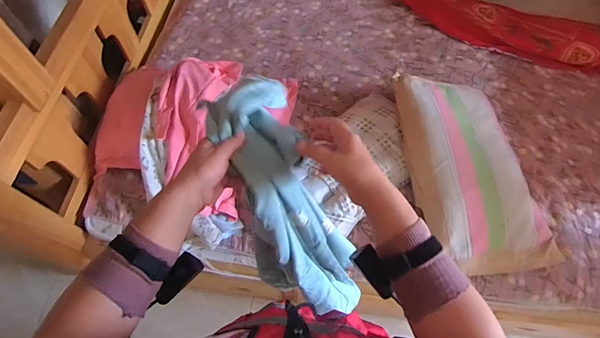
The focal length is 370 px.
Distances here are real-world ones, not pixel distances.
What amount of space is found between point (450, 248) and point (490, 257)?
0.460ft

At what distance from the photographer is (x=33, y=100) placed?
92.0 centimetres

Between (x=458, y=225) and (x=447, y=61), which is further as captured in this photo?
(x=447, y=61)

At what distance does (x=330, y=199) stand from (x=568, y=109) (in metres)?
0.932

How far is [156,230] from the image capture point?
1.473 ft

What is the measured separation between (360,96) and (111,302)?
1.106 meters

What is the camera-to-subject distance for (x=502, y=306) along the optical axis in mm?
1080

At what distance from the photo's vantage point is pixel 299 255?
65.4 centimetres

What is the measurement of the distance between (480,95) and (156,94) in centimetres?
102.7

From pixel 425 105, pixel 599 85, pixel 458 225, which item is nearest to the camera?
pixel 458 225

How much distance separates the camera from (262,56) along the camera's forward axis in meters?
1.461

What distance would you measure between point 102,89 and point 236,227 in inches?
25.04

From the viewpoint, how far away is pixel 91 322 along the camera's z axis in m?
0.410

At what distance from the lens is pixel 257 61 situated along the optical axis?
4.760 feet

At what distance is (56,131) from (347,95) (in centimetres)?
92.7

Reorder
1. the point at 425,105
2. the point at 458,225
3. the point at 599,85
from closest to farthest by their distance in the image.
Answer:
the point at 458,225 → the point at 425,105 → the point at 599,85

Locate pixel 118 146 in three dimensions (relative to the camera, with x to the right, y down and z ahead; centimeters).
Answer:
(-59.5, -7.4, 121.6)

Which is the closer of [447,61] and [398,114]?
[398,114]

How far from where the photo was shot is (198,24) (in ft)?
4.893

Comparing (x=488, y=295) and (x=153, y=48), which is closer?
(x=488, y=295)

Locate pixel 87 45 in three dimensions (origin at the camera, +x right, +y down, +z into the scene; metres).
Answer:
(-0.635, -0.370, 1.106)

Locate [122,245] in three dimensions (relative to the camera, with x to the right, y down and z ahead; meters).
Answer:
(-0.210, 0.091, 0.440)

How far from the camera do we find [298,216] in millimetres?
604
